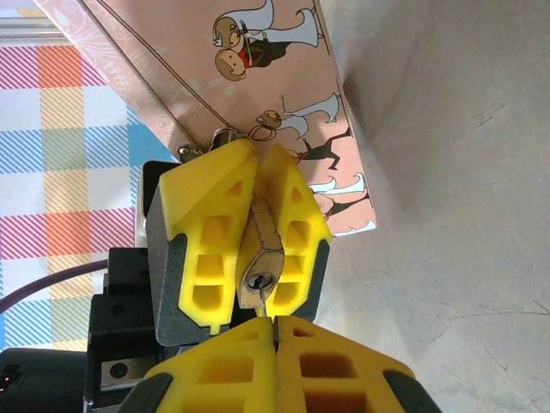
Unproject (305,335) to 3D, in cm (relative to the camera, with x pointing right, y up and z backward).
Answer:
(0.8, -3.0, -8.0)

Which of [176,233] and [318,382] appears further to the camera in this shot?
[176,233]

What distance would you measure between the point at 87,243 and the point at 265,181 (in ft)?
2.256

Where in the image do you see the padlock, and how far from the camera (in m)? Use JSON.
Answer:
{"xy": [262, 249], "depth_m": 0.100}

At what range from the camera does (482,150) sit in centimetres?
14.9

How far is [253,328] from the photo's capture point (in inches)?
3.24

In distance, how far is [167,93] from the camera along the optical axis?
0.444ft

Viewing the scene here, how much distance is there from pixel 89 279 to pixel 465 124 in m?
0.725

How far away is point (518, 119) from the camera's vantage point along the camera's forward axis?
0.129 m

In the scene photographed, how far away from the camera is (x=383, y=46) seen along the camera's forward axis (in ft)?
0.780

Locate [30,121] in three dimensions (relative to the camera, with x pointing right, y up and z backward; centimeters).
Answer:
(-49.7, 17.8, -69.2)

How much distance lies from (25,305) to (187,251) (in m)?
0.758

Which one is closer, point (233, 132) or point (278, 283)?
point (278, 283)

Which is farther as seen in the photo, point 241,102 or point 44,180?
point 44,180

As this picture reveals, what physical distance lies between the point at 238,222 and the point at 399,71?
171 mm

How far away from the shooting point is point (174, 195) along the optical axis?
4.38 inches

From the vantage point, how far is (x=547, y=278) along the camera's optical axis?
12.1cm

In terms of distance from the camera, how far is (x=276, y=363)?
6.6 cm
